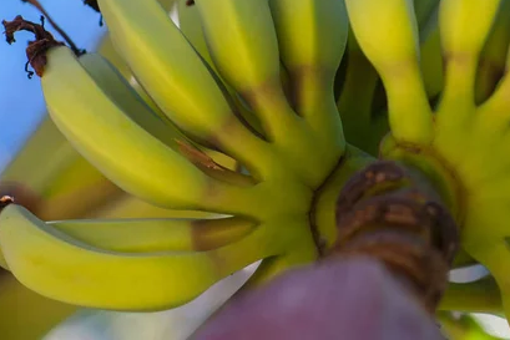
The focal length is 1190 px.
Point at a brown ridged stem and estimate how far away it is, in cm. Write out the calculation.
Location: (398, 228)
Opposite edges: (352, 176), (447, 285)
Span in the image = sqrt((447 - 352)**2 + (285 - 176)**2) = 145 px
True span ~ 5.8 cm
Depth = focal length * true span / span in the image = 1190 * 5.8 / 145 = 47.6 cm
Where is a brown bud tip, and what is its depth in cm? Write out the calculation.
Location: (33, 46)
Opposite edges: (14, 19), (45, 66)
Span in the image = sqrt((45 - 14)**2 + (66 - 19)**2) = 56 px
True span ~ 2.7 cm
Depth = focal length * true span / span in the image = 1190 * 2.7 / 56 = 57.4 cm
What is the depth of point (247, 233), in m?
0.571
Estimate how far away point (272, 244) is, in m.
0.573
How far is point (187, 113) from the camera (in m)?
0.566
